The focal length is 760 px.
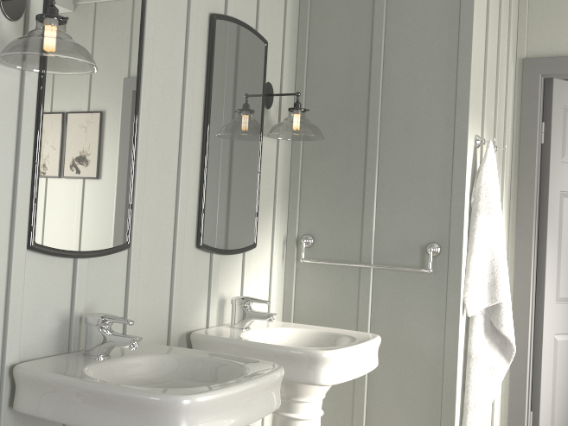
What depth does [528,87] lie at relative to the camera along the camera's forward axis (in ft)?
12.8

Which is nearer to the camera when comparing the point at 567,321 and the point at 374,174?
the point at 374,174

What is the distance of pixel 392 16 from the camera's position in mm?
3167

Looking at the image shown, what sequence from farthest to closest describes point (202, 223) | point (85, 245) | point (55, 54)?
point (202, 223) > point (85, 245) > point (55, 54)

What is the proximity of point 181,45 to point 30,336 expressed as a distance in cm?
109

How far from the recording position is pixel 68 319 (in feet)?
6.90

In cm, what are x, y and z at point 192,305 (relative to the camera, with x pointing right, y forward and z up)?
(-32, 267, -32)

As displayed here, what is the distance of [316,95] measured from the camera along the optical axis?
330 cm

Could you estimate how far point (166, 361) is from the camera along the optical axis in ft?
7.21

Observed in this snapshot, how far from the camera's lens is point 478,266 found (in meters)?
3.04

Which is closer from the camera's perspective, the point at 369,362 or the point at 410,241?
the point at 369,362

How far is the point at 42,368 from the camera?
74.2 inches

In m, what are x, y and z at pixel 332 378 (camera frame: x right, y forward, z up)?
(0.15, 2.43, -0.52)

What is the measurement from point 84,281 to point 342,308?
1.36 m

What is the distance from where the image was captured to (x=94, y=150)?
7.02 feet

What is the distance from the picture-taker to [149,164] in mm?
2407

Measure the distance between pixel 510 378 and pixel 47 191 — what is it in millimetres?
2729

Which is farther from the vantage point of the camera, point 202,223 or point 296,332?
point 296,332

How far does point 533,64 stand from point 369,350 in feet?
6.50

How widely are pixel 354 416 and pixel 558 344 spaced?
1.36 meters

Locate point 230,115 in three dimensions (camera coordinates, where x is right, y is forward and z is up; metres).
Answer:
(-0.20, 2.81, 0.36)

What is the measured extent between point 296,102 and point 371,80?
0.36 meters

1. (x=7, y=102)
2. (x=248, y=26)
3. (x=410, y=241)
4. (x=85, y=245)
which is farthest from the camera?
(x=410, y=241)
